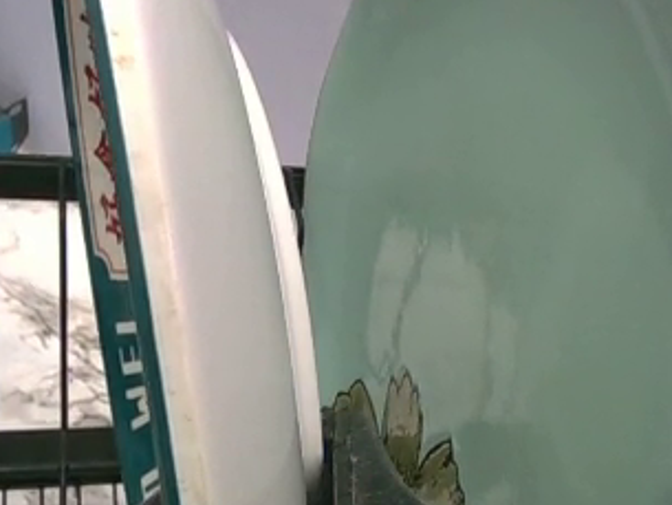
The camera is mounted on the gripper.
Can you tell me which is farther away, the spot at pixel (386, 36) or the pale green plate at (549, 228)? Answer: spot at pixel (386, 36)
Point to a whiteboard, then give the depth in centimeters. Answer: not visible
